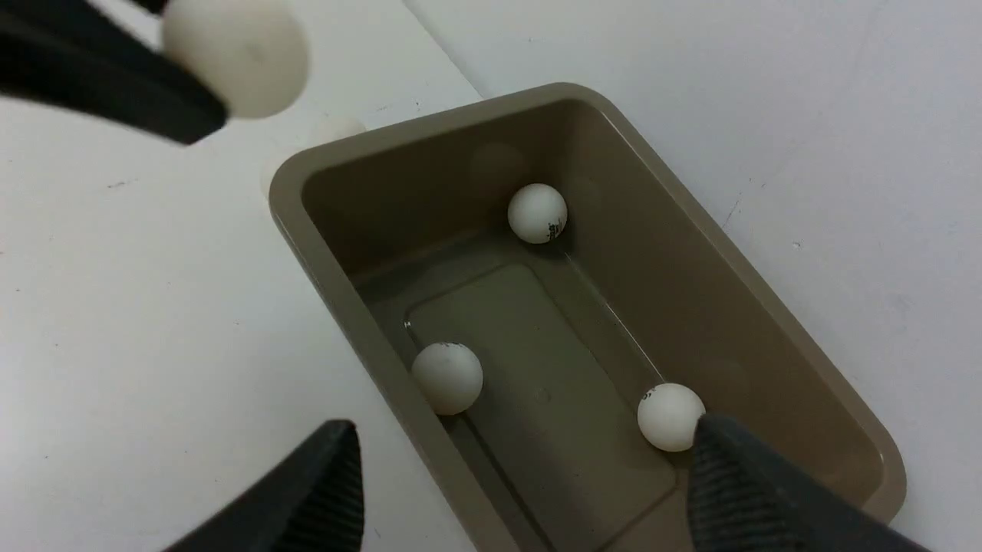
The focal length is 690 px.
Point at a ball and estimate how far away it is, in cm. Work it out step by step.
Location: (670, 409)
Endpoints: (656, 446), (681, 384)
Size in the image = √((681 - 656)² + (446 - 384)²) = 67 px
True size ≈ 3.9 cm
Distance = focal length × true size / size in the image = 690 × 3.9 / 67 = 40.2 cm
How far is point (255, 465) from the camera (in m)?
0.35
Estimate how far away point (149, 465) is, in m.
0.34
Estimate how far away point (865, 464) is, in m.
0.37
